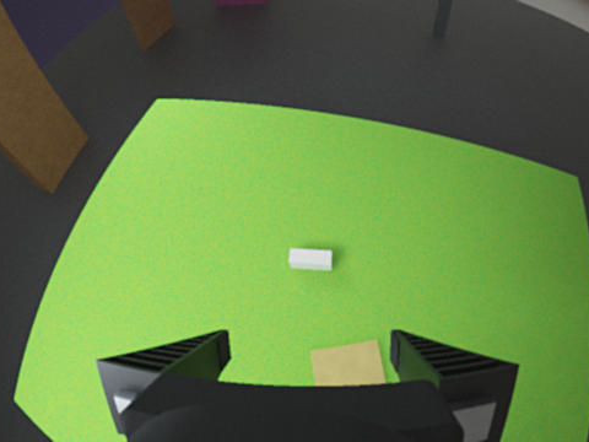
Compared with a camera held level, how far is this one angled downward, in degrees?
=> About 61°
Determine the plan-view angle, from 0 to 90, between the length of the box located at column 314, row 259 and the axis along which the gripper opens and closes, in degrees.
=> About 5°
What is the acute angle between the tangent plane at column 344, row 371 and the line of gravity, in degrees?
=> About 90°
